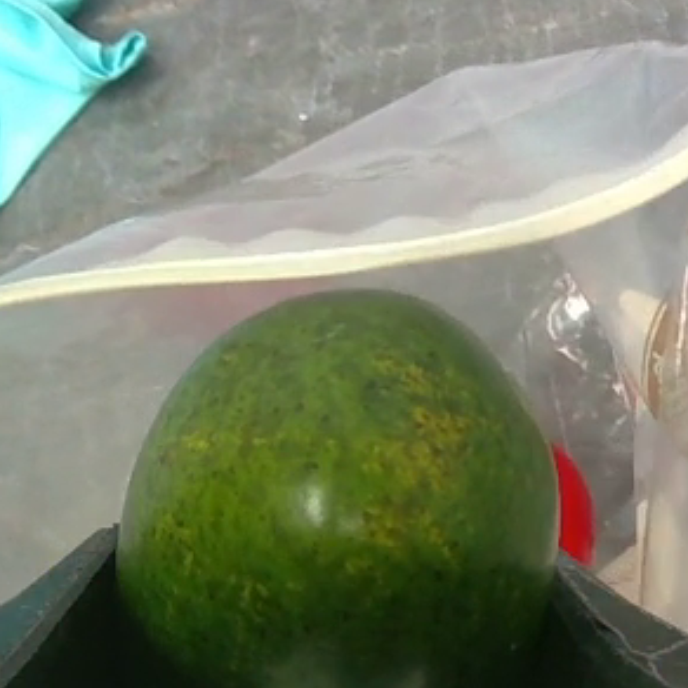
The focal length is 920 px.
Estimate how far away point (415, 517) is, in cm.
9.5
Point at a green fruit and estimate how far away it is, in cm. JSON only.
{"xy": [340, 538], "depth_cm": 9.3}
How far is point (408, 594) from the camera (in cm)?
9.5
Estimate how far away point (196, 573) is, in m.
0.100
